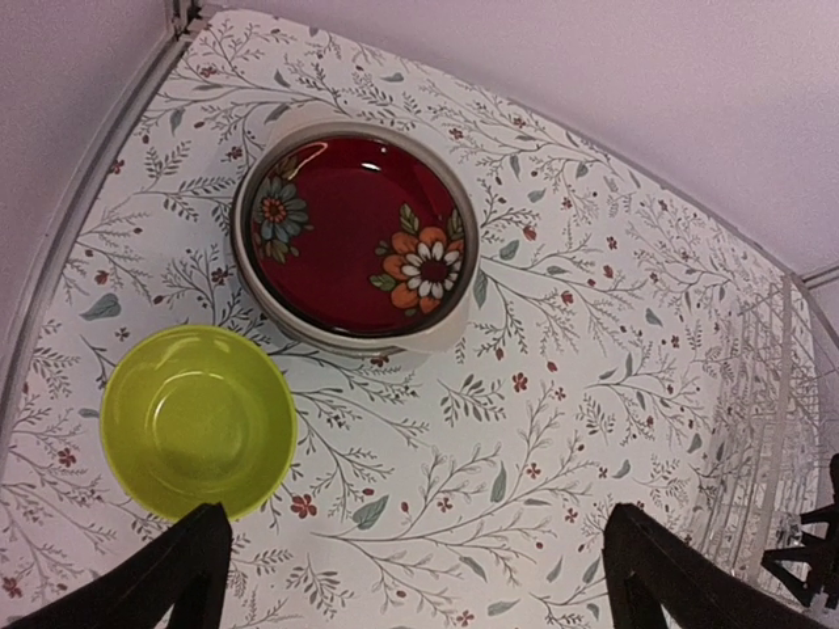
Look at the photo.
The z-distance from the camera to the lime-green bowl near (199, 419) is 9.8 inches.
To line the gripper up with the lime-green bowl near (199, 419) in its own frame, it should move 5.3 inches to the left and 3.2 inches down.
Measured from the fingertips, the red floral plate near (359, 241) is 9.7 inches away.
